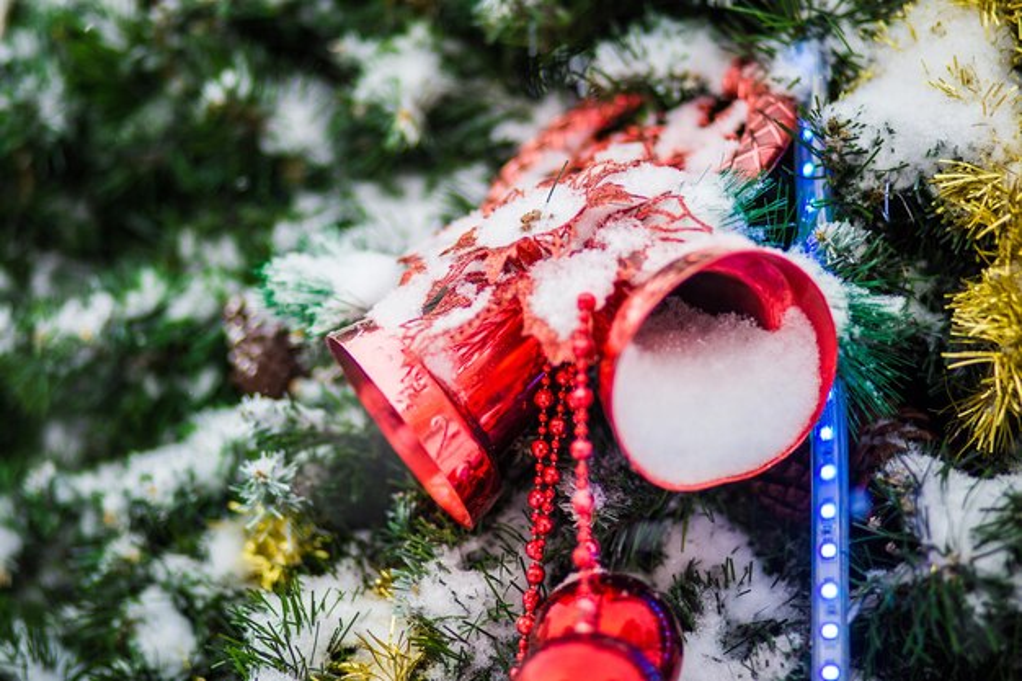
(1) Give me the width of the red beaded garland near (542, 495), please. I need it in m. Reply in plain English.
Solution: Maybe 0.008 m.
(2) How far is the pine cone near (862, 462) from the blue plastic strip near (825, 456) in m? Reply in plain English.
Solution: It comes to 0.024 m.
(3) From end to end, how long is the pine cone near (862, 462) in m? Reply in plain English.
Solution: Somewhere around 0.069 m.
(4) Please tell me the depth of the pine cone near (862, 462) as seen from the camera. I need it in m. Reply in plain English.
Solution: Roughly 0.428 m.
